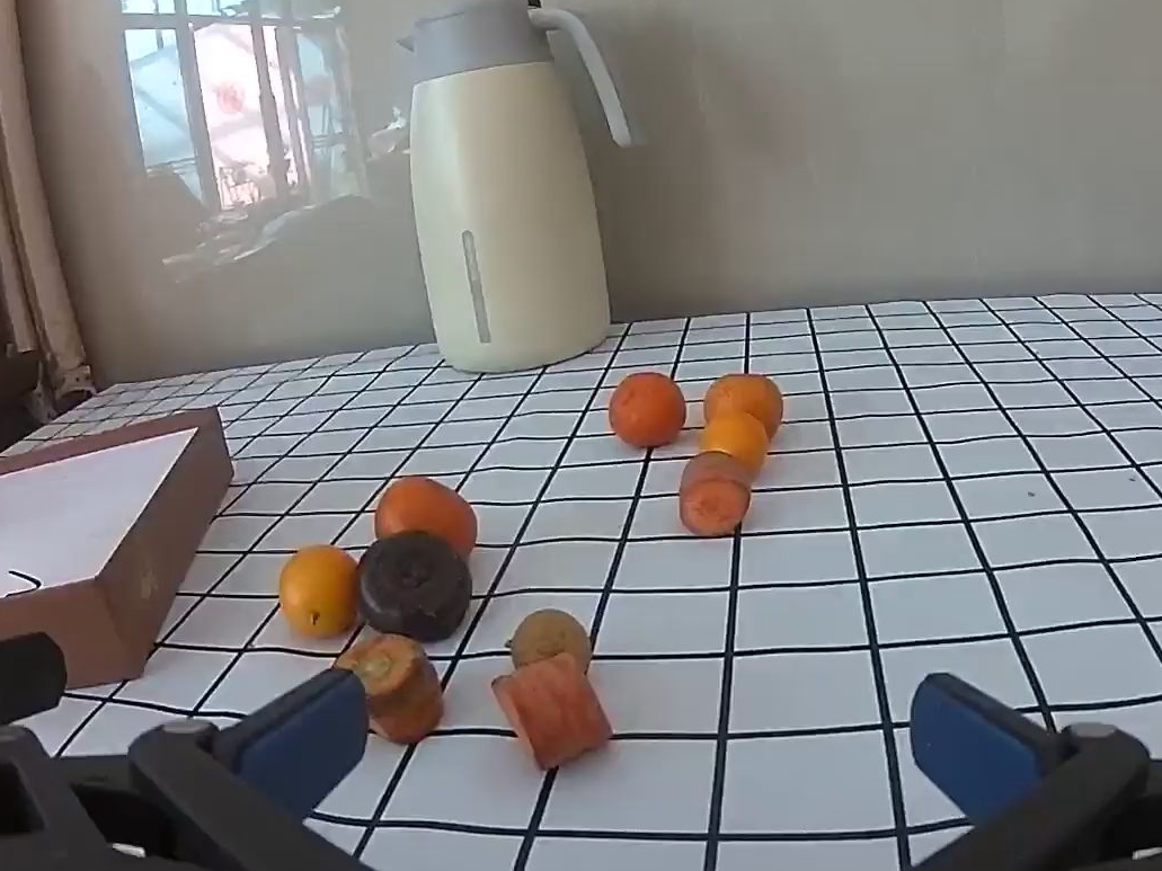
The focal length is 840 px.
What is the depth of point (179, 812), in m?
0.066
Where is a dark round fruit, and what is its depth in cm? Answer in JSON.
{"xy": [413, 586], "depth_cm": 28.8}
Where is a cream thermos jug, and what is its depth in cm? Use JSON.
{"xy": [512, 189], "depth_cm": 53.6}
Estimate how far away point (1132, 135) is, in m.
0.566
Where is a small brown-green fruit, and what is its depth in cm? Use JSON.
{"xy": [548, 640], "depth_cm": 24.8}
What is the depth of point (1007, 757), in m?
0.095
